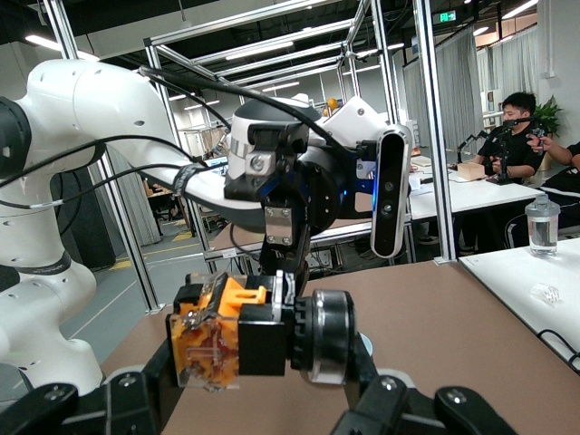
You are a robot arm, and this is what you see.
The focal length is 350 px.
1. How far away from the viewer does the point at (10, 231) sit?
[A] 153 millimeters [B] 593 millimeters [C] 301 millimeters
[B]
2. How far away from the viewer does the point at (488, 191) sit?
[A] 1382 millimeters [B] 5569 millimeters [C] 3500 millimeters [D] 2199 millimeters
[D]
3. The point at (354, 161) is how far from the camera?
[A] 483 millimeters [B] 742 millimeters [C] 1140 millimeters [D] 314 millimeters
[D]
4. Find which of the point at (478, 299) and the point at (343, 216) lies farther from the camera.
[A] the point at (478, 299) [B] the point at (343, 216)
[A]
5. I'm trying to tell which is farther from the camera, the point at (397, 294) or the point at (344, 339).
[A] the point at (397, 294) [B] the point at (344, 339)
[A]
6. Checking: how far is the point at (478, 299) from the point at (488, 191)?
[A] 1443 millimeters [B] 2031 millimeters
[A]
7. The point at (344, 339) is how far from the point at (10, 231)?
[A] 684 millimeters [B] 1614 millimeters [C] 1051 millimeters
[A]
